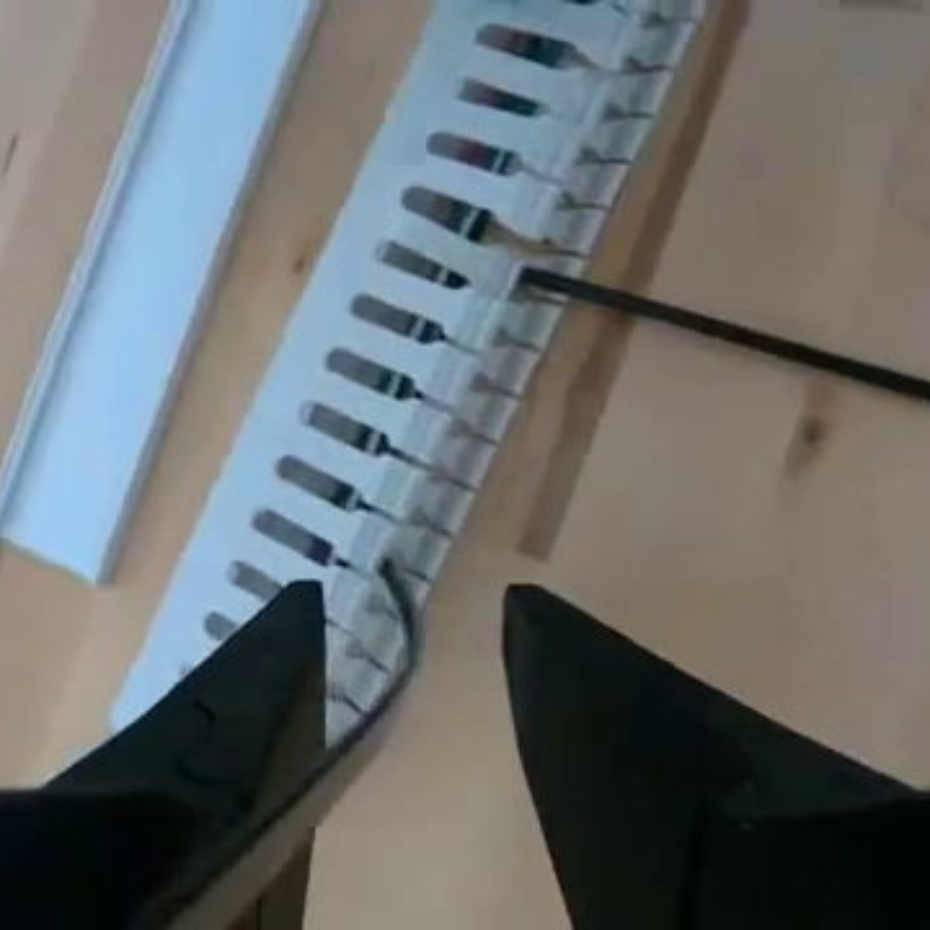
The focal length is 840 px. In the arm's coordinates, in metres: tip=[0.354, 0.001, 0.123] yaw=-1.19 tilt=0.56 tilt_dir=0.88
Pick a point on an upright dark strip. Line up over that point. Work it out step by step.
Upright dark strip: at (409, 639)
Where the gripper would land: (523, 604)
Offset right in the image ≈ -0.032 m
Offset up in the image ≈ -0.010 m
Image right, in the arm's axes = (cos(yaw), sin(yaw)) = (cos(-1.19), sin(-1.19)) = (0.372, -0.928)
Image up, in the arm's axes = (-sin(yaw), cos(yaw)) = (0.928, 0.372)
Move = offset right × image right + offset up × image up = -0.032 × (0.372, -0.928) + (-0.010) × (0.928, 0.372) = (-0.021, 0.026) m
Target = tip + move = (0.354, 0.001) + (-0.021, 0.026) = (0.333, 0.027) m
Length of the move = √((-0.021)² + 0.026²) = 0.033 m
Already lined up (within 0.02 m)? 0.033 ≥ 0.02, so no
